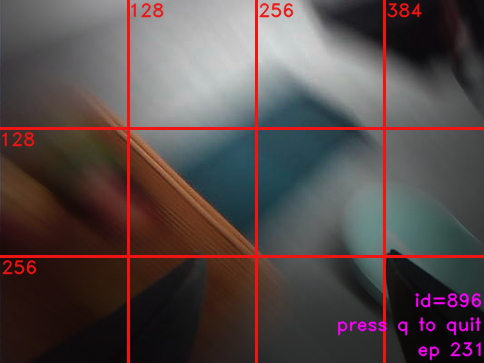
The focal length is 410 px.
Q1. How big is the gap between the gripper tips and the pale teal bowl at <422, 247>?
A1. 34.6 centimetres

